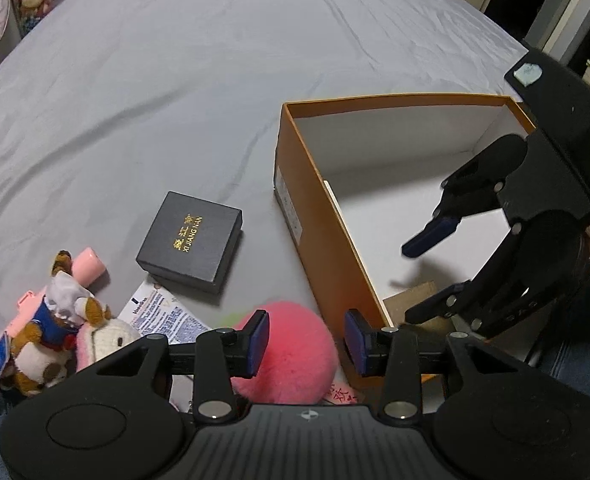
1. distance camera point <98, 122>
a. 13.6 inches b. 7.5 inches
a
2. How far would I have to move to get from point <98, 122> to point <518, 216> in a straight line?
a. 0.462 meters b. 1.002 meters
a
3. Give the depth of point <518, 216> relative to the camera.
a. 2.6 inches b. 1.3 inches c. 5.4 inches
c
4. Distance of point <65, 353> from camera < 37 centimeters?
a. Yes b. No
a
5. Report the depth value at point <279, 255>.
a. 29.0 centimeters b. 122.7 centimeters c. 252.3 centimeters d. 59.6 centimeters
a
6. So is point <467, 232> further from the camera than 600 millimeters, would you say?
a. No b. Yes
a
